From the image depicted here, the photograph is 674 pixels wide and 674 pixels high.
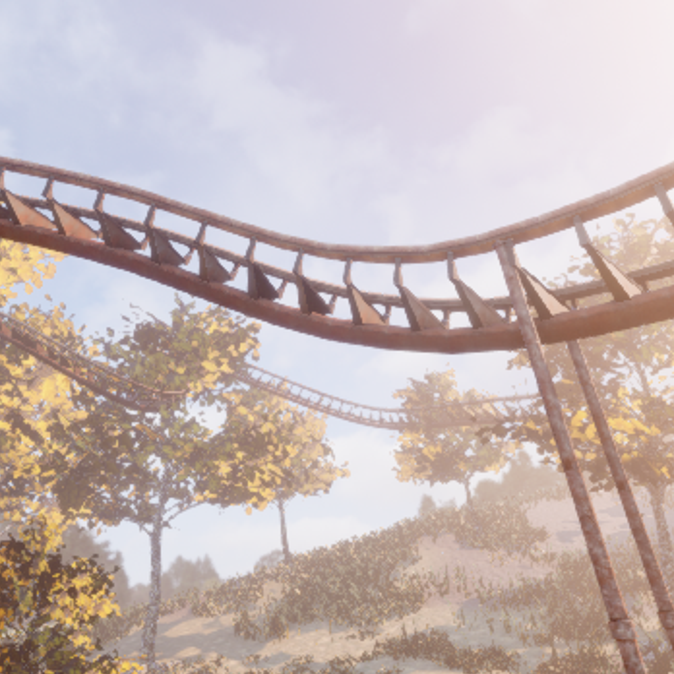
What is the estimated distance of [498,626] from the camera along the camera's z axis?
33676mm

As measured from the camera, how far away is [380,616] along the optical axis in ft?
126

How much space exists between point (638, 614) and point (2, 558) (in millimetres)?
25228

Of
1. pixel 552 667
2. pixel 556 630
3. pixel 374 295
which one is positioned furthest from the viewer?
pixel 556 630

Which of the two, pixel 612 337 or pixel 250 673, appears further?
pixel 250 673

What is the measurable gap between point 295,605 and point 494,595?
41.2 ft

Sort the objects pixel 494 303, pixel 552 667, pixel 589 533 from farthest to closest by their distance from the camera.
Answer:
pixel 552 667, pixel 494 303, pixel 589 533

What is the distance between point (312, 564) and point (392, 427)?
39.2 feet

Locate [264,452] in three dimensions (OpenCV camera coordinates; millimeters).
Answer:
(-4608, 6590, 38618)

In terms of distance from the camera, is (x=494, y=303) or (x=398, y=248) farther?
(x=494, y=303)

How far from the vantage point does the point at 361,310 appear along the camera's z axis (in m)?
9.19

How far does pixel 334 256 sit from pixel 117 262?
3.88 meters

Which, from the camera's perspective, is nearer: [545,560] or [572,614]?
[572,614]

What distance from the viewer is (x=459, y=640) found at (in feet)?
108

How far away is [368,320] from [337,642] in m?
30.2

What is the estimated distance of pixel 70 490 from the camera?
36.3 metres

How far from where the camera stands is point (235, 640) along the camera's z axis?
127 ft

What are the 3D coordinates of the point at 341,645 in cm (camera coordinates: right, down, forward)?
(-9, 1519, 3467)

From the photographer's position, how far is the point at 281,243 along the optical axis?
885 centimetres

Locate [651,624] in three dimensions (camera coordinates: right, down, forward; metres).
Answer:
(13.02, 11.73, 30.57)

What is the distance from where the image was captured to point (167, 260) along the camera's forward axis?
33.6ft

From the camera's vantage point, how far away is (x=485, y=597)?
36.1 m

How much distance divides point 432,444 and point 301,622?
52.9ft
